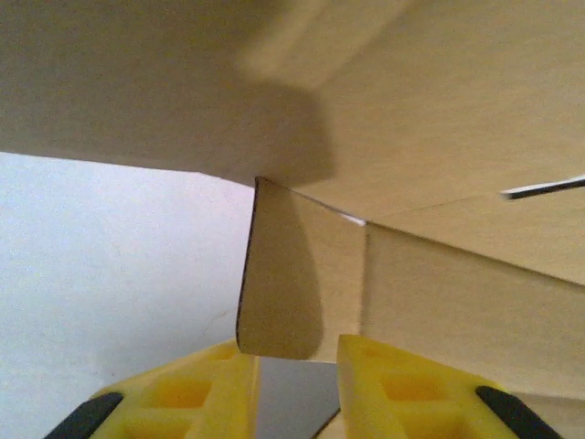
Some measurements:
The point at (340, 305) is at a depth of 11.0 cm.
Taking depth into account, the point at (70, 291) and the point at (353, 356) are 15.2 cm apart.
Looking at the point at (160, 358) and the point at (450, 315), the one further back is the point at (160, 358).
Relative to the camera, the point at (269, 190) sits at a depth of 9.7 cm.
